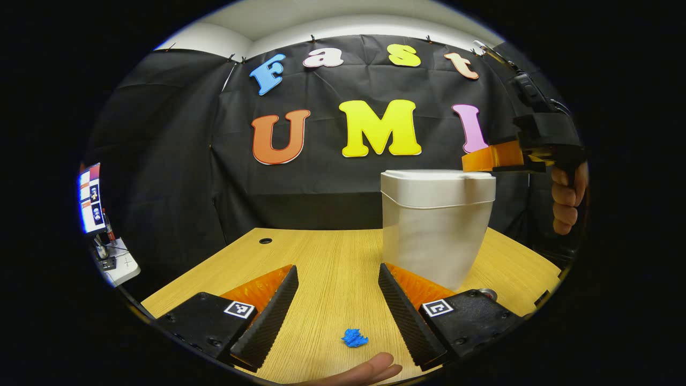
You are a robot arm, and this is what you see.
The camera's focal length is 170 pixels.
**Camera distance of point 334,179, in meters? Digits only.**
0.686

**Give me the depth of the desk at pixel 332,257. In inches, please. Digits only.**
18.2

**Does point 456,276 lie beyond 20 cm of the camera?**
Yes.

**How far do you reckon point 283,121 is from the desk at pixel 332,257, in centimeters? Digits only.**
65.3

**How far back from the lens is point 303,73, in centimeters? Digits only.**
61.4

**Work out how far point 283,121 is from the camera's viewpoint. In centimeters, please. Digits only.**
66.1

